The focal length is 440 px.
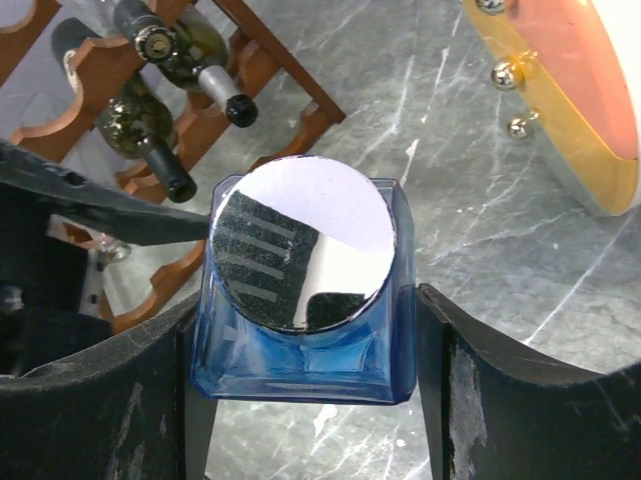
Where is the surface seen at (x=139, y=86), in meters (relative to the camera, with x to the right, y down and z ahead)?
(-0.192, -0.164, 0.469)

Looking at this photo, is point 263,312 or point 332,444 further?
point 332,444

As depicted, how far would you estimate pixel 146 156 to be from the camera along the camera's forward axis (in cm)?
44.5

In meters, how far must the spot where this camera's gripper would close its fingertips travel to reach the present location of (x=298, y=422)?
0.351

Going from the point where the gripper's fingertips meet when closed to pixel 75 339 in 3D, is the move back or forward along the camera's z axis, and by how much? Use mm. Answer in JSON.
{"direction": "forward", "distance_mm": 83}

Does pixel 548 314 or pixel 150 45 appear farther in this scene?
pixel 548 314

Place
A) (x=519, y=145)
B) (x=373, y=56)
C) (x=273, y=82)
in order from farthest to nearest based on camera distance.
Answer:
(x=273, y=82) > (x=373, y=56) > (x=519, y=145)

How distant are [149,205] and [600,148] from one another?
0.797 ft

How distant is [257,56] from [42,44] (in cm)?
30.5

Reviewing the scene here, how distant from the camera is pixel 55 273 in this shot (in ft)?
0.786

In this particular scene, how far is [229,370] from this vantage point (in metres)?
0.110

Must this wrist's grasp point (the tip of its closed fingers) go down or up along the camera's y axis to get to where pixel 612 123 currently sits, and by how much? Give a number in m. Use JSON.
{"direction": "up", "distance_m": 0.073}

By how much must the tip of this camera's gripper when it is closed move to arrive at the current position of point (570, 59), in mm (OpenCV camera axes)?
(120, -106, 54)

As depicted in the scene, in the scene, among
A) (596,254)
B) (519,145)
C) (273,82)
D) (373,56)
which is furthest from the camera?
(273,82)

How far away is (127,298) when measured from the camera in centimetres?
64.2

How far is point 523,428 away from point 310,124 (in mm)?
494

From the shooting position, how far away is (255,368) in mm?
109

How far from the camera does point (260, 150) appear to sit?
58.9 cm

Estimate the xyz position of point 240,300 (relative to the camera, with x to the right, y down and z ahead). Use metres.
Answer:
(-0.018, 0.014, 0.099)

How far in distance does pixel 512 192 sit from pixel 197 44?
1.111 ft

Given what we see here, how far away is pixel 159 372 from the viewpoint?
0.295 feet

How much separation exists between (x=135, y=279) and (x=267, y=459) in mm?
333

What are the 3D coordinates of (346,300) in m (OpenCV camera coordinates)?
(0.006, 0.014, 0.097)

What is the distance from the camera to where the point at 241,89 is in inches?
17.12

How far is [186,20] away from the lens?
0.429 metres

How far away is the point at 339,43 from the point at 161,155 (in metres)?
0.286
